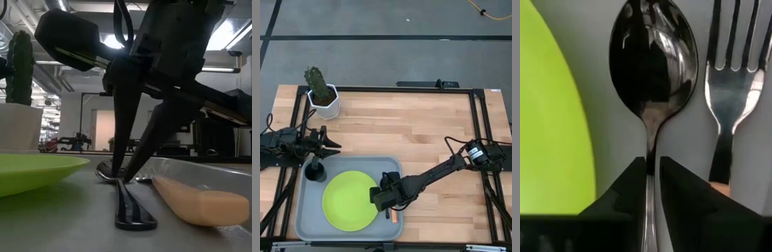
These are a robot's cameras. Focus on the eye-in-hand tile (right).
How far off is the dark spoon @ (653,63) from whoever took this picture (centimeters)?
9.8 cm.
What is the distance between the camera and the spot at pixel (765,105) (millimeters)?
96 mm.
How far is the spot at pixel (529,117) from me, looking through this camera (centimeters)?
12.9 cm.
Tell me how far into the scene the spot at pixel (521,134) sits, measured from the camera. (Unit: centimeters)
13.3 cm.
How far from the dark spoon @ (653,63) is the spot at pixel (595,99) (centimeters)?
3.9 cm.
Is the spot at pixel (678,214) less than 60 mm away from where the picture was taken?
No.
